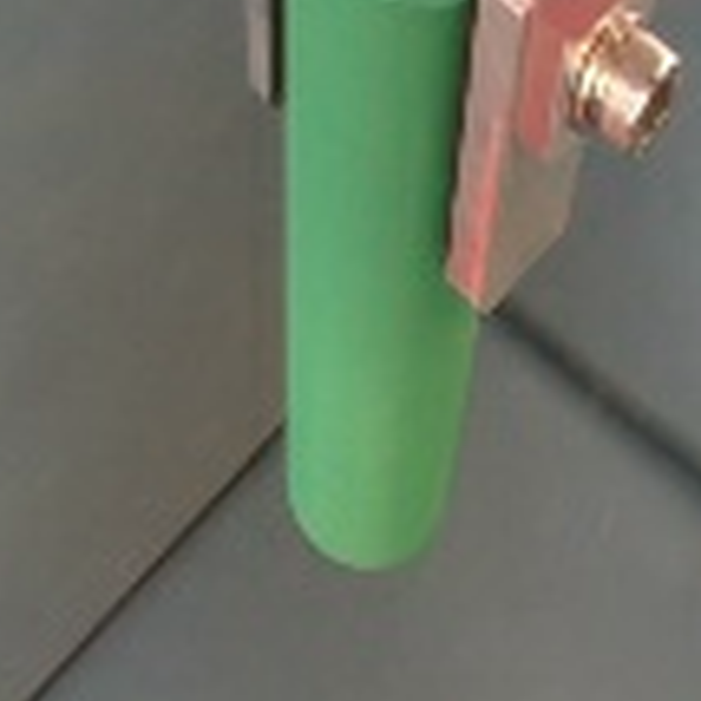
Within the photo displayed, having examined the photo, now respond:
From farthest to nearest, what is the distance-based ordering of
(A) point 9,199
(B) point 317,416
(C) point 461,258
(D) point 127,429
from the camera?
(D) point 127,429 → (A) point 9,199 → (B) point 317,416 → (C) point 461,258

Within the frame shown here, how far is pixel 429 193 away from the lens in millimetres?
142

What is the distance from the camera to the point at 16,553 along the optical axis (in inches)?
15.83

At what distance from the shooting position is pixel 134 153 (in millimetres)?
429

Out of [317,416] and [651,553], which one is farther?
[651,553]

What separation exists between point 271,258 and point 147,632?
0.442 ft

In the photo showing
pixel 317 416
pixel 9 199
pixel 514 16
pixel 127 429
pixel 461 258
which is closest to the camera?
pixel 514 16

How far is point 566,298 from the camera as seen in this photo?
1.577 feet

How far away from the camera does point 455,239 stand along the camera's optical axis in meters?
0.139

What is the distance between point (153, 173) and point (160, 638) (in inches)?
5.76

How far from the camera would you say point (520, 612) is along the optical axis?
1.407ft

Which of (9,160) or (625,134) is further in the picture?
(9,160)

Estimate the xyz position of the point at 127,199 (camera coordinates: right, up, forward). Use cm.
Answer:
(-9.3, 4.7, 42.8)

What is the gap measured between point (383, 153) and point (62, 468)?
12.03 inches

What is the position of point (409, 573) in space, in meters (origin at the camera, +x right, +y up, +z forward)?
(0.025, -0.071, 0.439)

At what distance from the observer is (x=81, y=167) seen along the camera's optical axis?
1.368 feet

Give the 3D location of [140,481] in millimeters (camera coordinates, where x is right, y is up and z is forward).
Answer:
(-88, -41, 431)

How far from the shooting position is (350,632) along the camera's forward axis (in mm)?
425

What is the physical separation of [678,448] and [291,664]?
0.605ft

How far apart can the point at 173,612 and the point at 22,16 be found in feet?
0.631

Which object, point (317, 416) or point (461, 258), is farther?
point (317, 416)

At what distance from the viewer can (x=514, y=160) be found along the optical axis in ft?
0.421

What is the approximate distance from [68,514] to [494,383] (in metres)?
0.199
